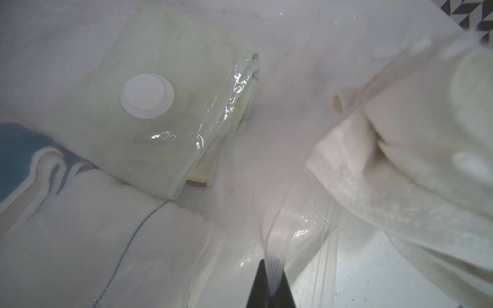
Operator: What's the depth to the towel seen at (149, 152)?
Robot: 20.1 cm
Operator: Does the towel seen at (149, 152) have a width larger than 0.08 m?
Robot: yes
